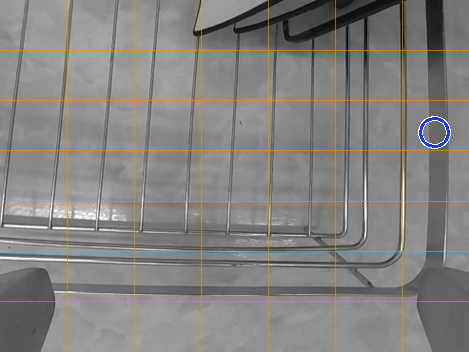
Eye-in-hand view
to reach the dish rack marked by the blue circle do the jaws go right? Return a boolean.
True

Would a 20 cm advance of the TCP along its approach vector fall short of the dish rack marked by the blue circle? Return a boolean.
False

